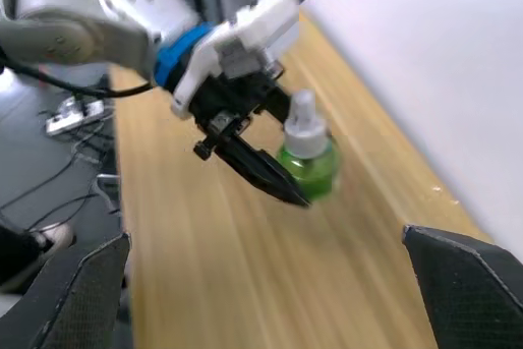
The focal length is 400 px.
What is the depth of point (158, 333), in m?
0.308
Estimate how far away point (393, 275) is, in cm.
31.1
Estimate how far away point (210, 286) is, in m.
0.325
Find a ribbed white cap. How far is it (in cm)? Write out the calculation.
Location: (305, 126)
Edges: (306, 90), (306, 159)
Span in pixels = 159 - 90 = 69 px
Real span ~ 5.1 cm
Depth = focal length * real span / span in pixels = 400 * 5.1 / 69 = 29.6 cm
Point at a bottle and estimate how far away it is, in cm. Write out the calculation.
Location: (309, 155)
Edges: (277, 159), (330, 135)
Span in pixels = sqrt((330 - 277)**2 + (159 - 135)**2) = 58 px
Real span ~ 4.4 cm
Depth = focal length * real span / span in pixels = 400 * 4.4 / 58 = 30.3 cm
